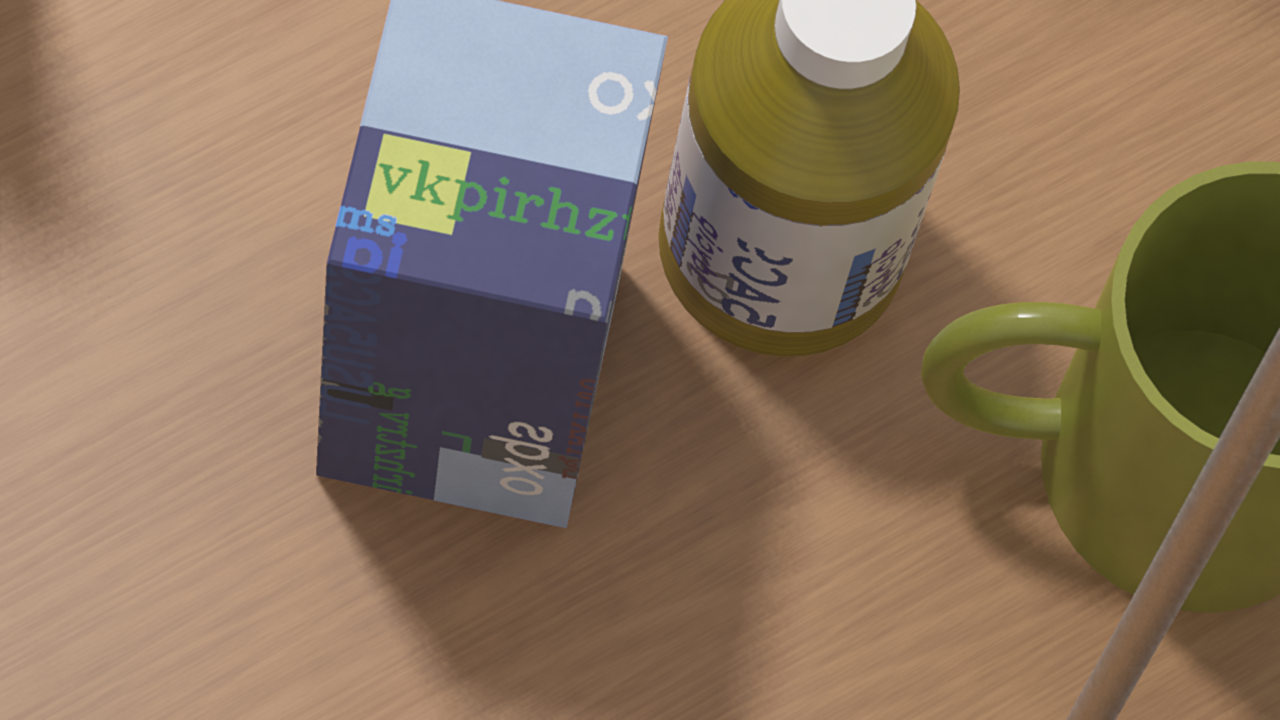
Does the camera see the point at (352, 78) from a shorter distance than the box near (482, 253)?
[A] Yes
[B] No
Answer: B
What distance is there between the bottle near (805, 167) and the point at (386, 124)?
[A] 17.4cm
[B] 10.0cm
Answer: B
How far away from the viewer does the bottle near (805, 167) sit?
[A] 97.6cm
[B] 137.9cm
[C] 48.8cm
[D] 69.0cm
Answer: A
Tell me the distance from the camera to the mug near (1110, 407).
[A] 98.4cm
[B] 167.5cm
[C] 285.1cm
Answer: A
